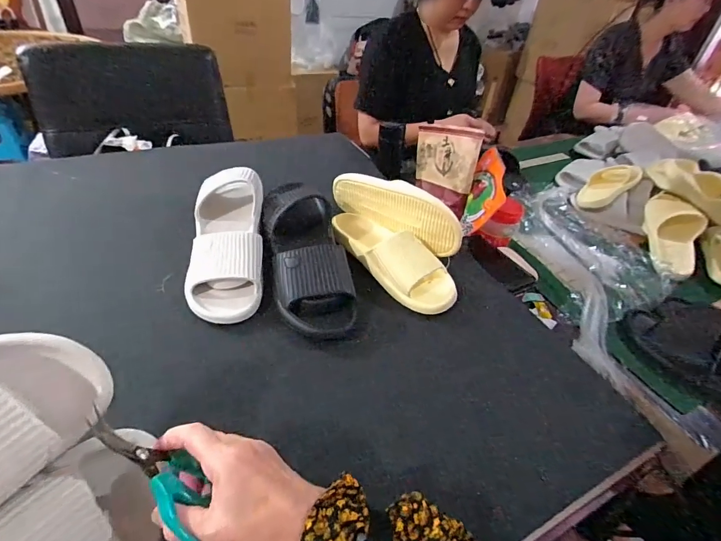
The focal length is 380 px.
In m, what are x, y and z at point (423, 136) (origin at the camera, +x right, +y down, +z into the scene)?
(0.145, -0.309, 0.879)

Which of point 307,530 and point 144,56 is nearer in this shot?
point 307,530

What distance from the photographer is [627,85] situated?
2.020 m

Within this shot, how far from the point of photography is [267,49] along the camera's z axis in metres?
2.101

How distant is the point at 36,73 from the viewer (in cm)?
105.0

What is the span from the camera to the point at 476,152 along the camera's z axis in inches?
29.30

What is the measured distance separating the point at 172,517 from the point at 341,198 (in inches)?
23.55

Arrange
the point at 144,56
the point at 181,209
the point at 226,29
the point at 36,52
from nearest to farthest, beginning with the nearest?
the point at 181,209
the point at 36,52
the point at 144,56
the point at 226,29

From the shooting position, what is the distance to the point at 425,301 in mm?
592

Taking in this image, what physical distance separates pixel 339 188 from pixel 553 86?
7.223 feet

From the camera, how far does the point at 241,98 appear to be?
2.259m

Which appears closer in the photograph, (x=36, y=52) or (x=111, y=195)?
(x=111, y=195)

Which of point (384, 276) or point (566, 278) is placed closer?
point (384, 276)

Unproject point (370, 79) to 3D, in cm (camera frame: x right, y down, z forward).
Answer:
(3.7, -68.8, 137.1)

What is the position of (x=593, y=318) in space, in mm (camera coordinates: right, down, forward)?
(470, 97, 769)

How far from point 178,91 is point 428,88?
826 mm

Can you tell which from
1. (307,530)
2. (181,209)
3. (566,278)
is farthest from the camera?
(566,278)

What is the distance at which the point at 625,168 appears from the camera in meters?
1.163

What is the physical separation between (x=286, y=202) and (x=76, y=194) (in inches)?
18.37

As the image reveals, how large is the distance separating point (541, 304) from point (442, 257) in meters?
0.270

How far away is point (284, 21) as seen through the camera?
2013mm

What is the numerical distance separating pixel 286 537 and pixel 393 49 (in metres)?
1.395

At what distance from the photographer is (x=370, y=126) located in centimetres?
133.5
